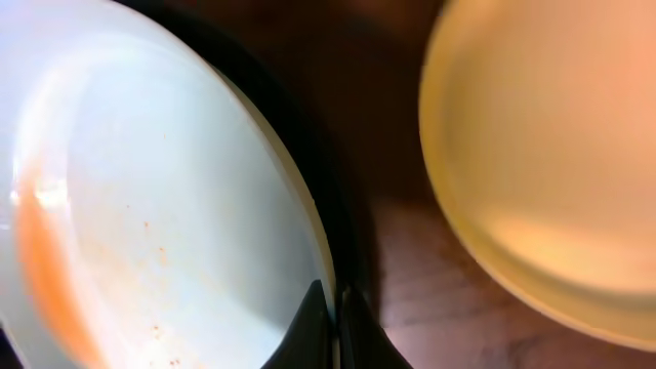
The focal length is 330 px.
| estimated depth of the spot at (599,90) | 14.4cm |
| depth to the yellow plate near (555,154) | 14.8cm |
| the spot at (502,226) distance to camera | 15.3cm |
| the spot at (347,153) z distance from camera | 17.3cm |
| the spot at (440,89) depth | 15.4cm |
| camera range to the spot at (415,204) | 16.5cm |
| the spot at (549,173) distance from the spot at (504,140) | 2.4cm |
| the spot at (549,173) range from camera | 14.9cm |
